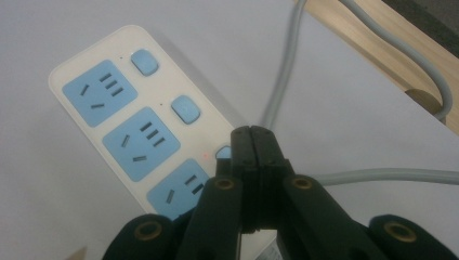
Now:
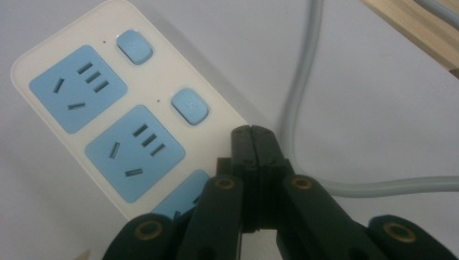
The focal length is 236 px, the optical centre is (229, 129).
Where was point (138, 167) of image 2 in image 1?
[143, 155]
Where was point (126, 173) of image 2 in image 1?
[133, 159]
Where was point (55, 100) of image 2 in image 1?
[81, 101]
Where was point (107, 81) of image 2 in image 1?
[122, 88]
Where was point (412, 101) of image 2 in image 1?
[372, 113]
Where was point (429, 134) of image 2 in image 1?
[384, 141]
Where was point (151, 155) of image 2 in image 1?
[153, 146]
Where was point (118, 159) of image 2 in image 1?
[128, 148]
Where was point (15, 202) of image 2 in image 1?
[41, 182]
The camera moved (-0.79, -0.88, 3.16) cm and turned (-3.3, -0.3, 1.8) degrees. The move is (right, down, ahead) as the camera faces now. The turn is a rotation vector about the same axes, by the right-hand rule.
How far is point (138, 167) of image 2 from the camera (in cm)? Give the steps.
Same point in image 1: (143, 155)
Lens distortion: small
Corrected for the turn = (143, 155) rotated by (3.3, 0.3, -1.8) degrees = (145, 144)
Shift in y = 144 − 167 = -23 px
Pixels from centre = 144 − 129 = 15 px
Depth = (focal length × move down − pixels from centre × move ahead) ÷ shift = (236 × (-0.88) − 15 × 3.16) ÷ (-23) = (-207.68 − 47.4) ÷ (-23) = -255.08 ÷ (-23) = 11.1 cm
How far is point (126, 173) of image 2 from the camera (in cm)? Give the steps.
Same point in image 1: (133, 159)
Lens distortion: small
Corrected for the turn = (133, 159) rotated by (3.3, 0.3, -1.8) degrees = (136, 148)
Shift in y = 148 − 173 = -25 px
Pixels from centre = 148 − 129 = 19 px
Depth = (focal length × move down − pixels from centre × move ahead) ÷ shift = (236 × (-0.88) − 19 × 3.16) ÷ (-25) = (-207.68 − 60.04) ÷ (-25) = -267.72 ÷ (-25) = 10.7 cm
